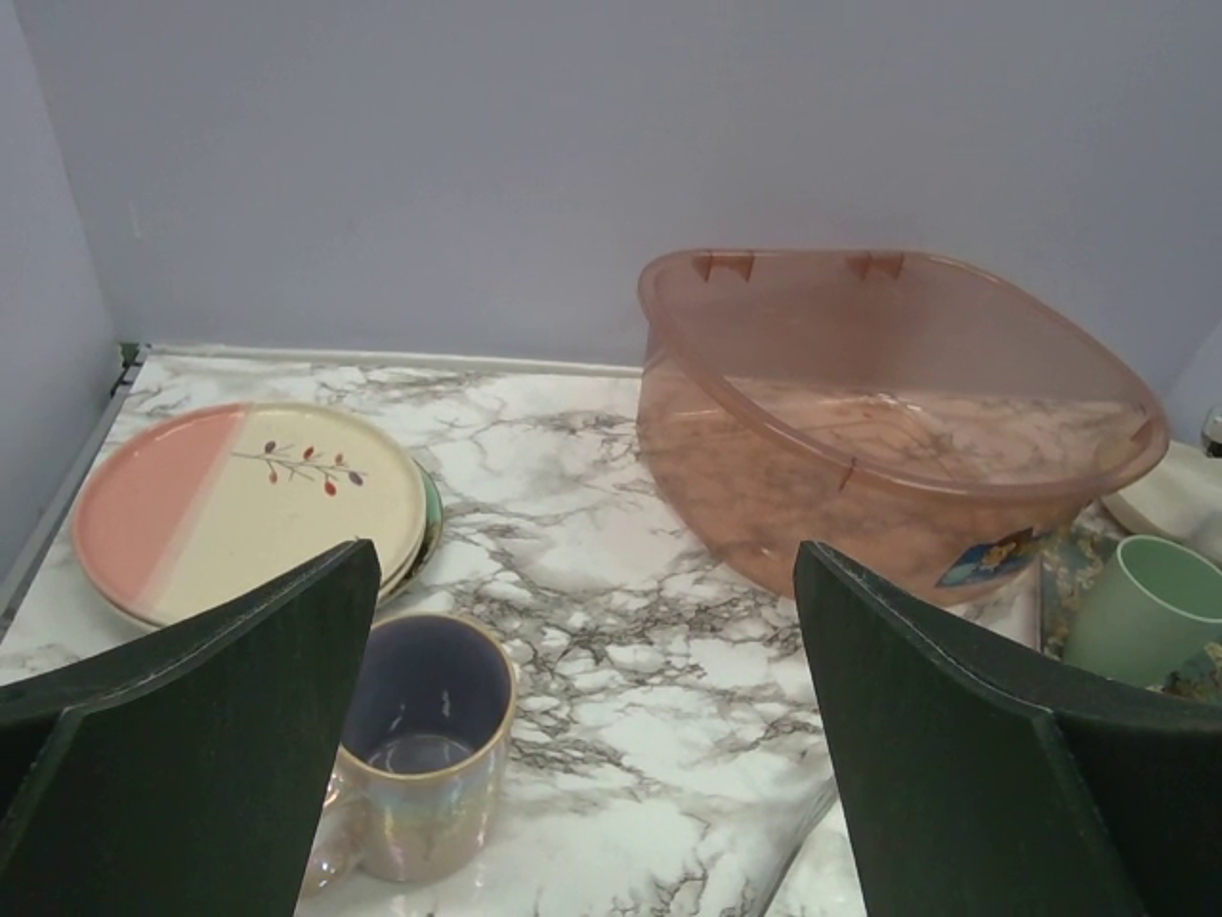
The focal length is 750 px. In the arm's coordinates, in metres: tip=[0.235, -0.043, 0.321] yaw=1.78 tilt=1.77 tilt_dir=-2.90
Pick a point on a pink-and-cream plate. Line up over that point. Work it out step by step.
Pink-and-cream plate: pixel (226, 495)
Spot straight below the gripper: below the picture
Gap right in the picture ≈ -0.214 m
Gap up in the picture ≈ 0.273 m
Picture right, in the arm's axes = (cos(yaw), sin(yaw)) = (cos(1.78), sin(1.78)) = (-0.208, 0.978)
Picture up, in the arm's axes = (-sin(yaw), cos(yaw)) = (-0.978, -0.208)
Move = gap right × picture right + gap up × picture up = -0.214 × (-0.208, 0.978) + 0.273 × (-0.978, -0.208) = (-0.222, -0.266) m
New position = tip + move = (0.235, -0.043) + (-0.222, -0.266) = (0.013, -0.309) m
Length of the move = √((-0.222)² + (-0.266)²) = 0.346 m
Lined up already (within 0.02 m)? 0.346 ≥ 0.02, so no
